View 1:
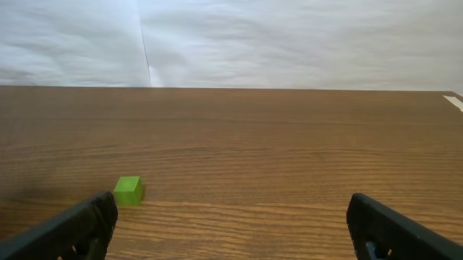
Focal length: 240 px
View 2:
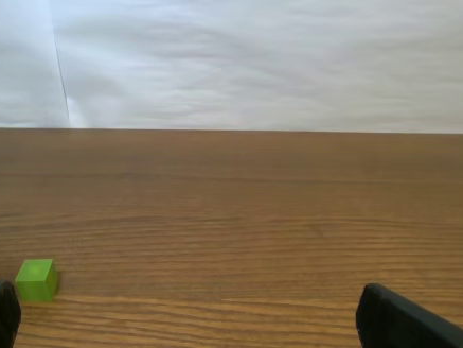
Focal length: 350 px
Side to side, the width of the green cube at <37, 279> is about 0.03 m.
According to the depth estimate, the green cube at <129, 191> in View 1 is 0.29 m from the camera.
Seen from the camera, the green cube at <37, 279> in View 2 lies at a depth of 0.29 m.
